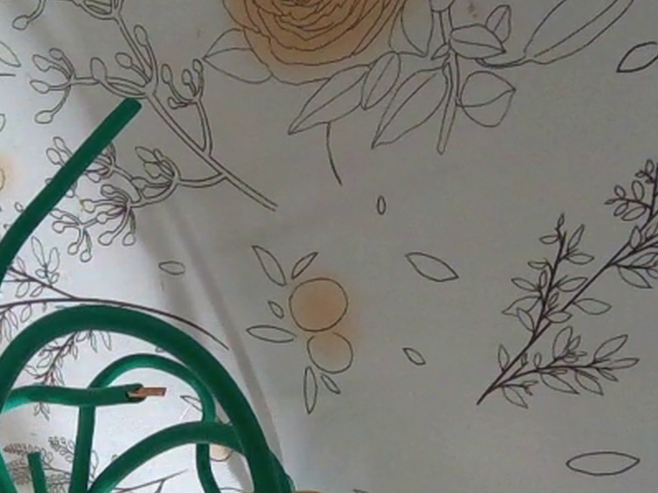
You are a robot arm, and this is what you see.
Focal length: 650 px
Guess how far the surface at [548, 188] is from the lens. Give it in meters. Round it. Roughly 0.11 m.
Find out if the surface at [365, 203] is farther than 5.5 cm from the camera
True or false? True.
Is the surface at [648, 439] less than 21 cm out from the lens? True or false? True.
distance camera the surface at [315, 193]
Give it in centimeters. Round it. Roughly 13 cm.
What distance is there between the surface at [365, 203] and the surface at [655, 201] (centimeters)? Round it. Roughly 5 cm.
